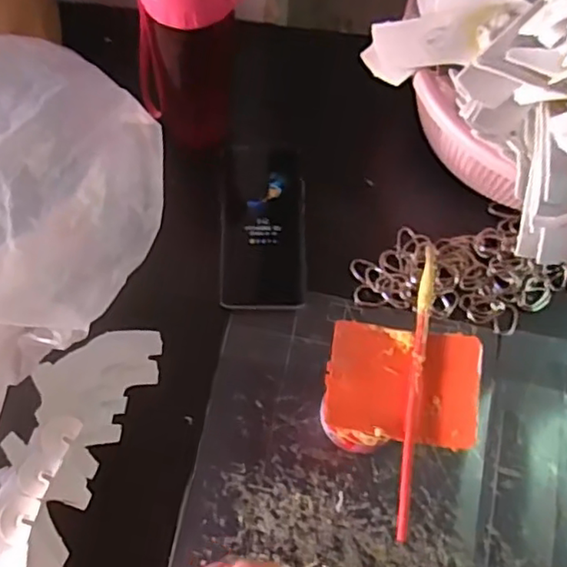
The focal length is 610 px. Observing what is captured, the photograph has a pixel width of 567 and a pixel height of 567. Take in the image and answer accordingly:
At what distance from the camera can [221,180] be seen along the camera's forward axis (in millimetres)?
574

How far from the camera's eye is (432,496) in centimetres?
47.4

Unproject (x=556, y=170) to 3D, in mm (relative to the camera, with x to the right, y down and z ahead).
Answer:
(171, -70, 425)

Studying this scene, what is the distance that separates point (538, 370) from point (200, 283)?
28.8 cm

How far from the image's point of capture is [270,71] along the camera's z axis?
0.698m

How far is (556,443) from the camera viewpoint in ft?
1.638

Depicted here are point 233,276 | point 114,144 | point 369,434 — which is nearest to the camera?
point 369,434

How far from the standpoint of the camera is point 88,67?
1.629ft

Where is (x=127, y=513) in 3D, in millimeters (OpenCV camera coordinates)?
(-121, 180, 454)

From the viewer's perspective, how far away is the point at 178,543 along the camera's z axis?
443mm

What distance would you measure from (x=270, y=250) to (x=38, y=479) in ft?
0.886

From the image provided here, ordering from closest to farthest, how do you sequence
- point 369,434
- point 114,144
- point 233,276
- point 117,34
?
point 369,434, point 114,144, point 233,276, point 117,34

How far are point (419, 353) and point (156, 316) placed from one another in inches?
8.65

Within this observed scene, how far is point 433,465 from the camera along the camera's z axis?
1.594ft

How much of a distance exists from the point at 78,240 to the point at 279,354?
188 mm

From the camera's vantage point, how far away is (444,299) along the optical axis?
1.764 ft

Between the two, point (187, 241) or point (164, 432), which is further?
point (187, 241)

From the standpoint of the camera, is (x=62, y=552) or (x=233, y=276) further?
(x=233, y=276)

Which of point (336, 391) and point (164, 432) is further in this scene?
point (164, 432)

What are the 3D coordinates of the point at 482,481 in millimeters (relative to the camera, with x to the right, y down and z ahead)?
(154, 155, 484)

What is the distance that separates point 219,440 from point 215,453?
1.1 centimetres

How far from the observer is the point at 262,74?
70.0 centimetres

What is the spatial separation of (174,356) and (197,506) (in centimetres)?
12.6
